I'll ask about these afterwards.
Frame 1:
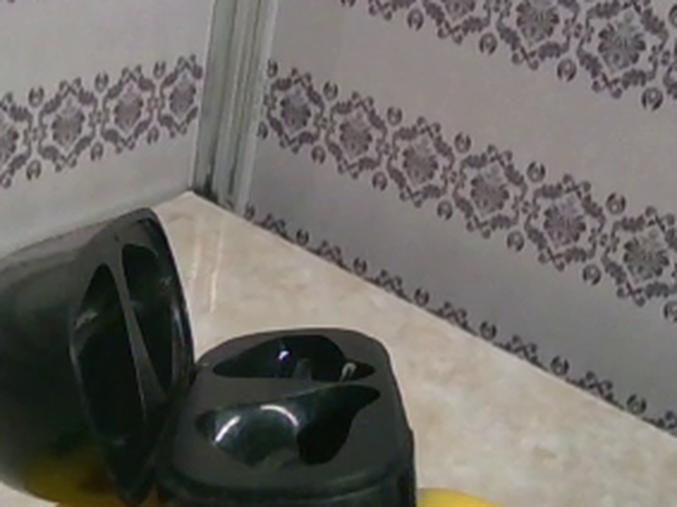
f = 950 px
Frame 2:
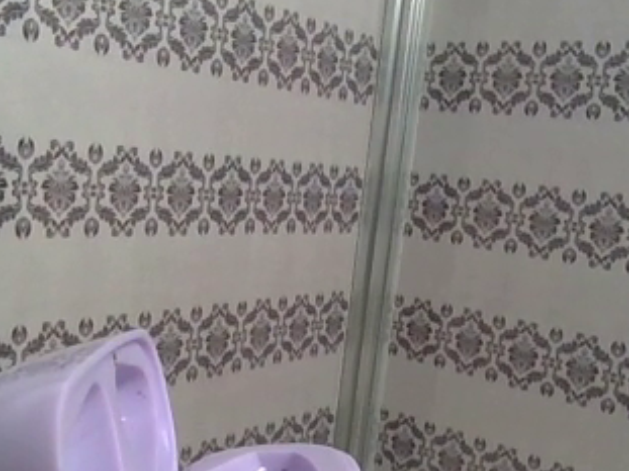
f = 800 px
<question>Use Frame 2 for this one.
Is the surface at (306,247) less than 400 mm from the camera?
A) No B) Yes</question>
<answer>A) No</answer>
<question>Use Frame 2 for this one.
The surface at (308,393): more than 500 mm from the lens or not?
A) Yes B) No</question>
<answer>A) Yes</answer>
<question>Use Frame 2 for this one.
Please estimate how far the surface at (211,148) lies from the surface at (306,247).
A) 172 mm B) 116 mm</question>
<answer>A) 172 mm</answer>
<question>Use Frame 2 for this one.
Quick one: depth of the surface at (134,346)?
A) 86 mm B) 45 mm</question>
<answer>A) 86 mm</answer>
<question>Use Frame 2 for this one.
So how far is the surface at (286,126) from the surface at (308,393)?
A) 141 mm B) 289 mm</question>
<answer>B) 289 mm</answer>
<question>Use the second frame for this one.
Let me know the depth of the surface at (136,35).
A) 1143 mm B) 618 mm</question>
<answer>B) 618 mm</answer>
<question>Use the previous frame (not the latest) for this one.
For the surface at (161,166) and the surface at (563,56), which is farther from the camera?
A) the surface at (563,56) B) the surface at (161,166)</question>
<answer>B) the surface at (161,166)</answer>
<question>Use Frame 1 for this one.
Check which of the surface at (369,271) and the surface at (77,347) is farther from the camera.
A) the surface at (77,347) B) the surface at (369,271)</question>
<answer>B) the surface at (369,271)</answer>
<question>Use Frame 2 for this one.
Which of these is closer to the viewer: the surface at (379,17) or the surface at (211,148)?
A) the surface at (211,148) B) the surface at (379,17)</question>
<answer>A) the surface at (211,148)</answer>
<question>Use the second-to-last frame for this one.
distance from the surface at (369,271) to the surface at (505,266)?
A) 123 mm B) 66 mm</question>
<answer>A) 123 mm</answer>
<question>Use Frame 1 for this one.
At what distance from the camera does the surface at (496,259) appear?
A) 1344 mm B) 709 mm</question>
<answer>B) 709 mm</answer>
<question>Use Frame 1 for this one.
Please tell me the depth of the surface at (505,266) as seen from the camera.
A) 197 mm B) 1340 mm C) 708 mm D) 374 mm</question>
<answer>C) 708 mm</answer>
